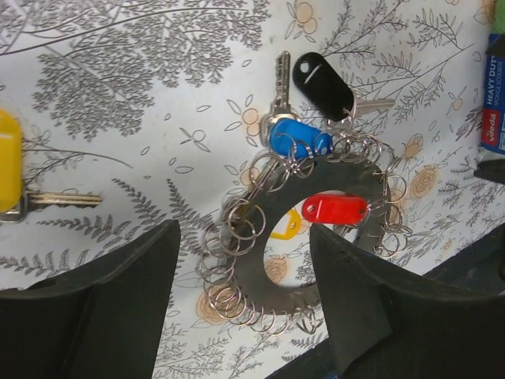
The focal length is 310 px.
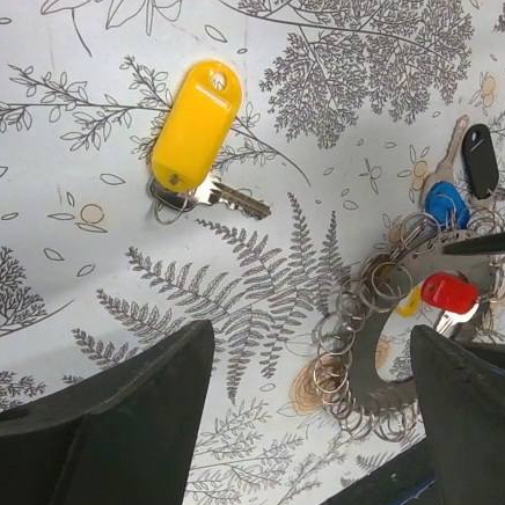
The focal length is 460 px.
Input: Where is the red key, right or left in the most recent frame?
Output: right
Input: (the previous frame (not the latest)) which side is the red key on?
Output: right
